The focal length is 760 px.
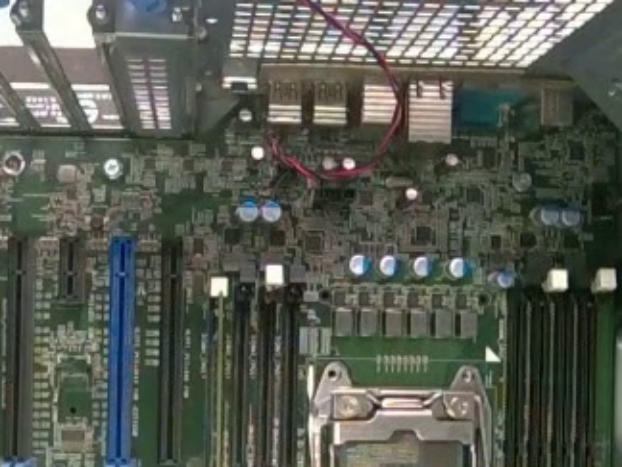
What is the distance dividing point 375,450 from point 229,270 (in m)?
0.10

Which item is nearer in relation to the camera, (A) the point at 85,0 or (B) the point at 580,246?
(A) the point at 85,0

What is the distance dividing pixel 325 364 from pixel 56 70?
0.16m

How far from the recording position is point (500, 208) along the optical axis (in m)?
0.34

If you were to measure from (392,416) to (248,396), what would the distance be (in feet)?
0.19

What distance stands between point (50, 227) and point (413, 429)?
0.17m

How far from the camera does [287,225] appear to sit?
0.32 metres

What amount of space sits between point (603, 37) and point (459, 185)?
8.8 cm

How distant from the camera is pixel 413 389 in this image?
0.32m

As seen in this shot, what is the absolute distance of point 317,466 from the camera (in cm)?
30.6

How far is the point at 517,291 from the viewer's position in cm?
32.6

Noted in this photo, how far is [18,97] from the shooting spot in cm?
26.2

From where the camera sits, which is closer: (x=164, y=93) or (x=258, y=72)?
(x=164, y=93)

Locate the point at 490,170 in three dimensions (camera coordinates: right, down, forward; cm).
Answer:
(7.5, -2.6, 33.6)

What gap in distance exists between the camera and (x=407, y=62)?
296 millimetres

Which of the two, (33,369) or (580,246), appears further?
(580,246)

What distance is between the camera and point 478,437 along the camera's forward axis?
12.51 inches

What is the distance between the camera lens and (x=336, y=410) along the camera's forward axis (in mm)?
308

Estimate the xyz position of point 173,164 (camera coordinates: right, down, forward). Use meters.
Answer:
(-0.057, -0.028, 0.315)

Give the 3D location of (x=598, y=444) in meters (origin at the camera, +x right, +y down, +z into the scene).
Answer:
(0.121, 0.090, 0.327)

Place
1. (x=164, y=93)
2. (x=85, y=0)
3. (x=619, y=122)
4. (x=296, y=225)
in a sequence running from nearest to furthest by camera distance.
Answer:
(x=85, y=0) < (x=164, y=93) < (x=619, y=122) < (x=296, y=225)

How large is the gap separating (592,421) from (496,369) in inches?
1.78

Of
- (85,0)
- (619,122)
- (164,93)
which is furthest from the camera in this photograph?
(619,122)
